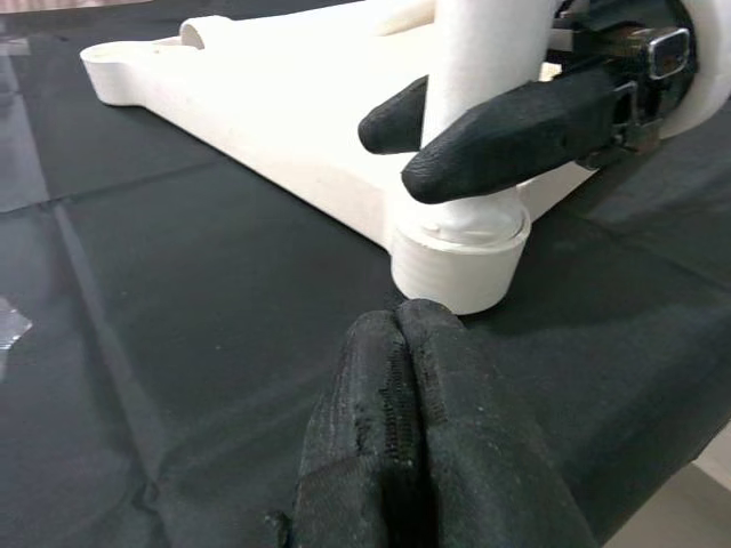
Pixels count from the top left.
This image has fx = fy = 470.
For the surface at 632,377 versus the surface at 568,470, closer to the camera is the surface at 568,470.
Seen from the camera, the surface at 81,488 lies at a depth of 129 mm.
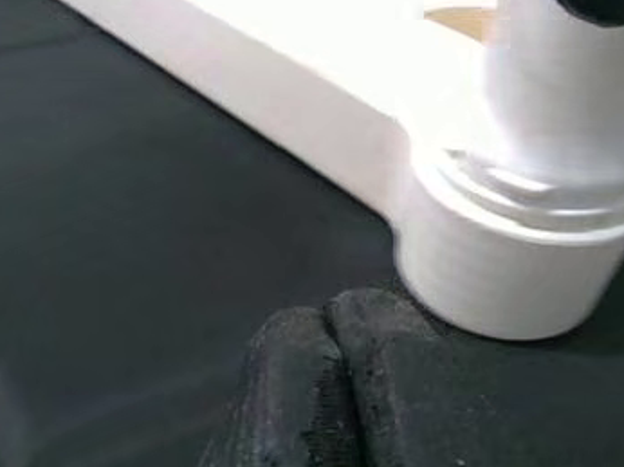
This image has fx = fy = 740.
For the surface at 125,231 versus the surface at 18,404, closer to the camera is the surface at 18,404.
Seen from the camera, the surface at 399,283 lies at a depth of 189 mm.
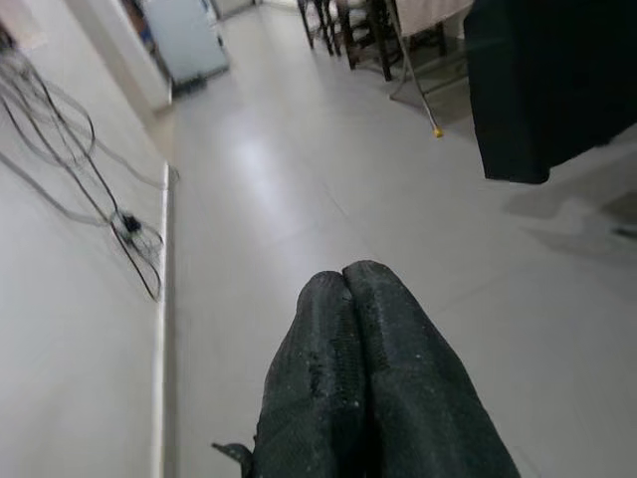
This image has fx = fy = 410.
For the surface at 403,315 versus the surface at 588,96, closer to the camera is the surface at 403,315.
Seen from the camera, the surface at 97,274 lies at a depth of 943 mm.
